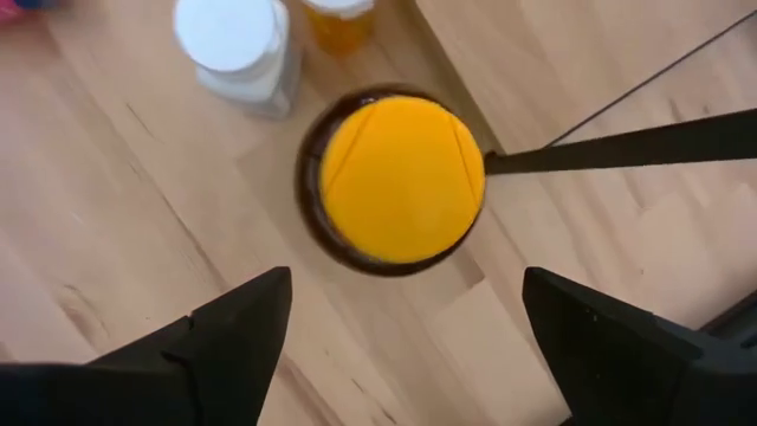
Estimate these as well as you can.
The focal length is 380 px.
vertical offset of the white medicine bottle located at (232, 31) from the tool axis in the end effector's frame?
Up 7.1 cm.

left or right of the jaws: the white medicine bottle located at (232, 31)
Left.

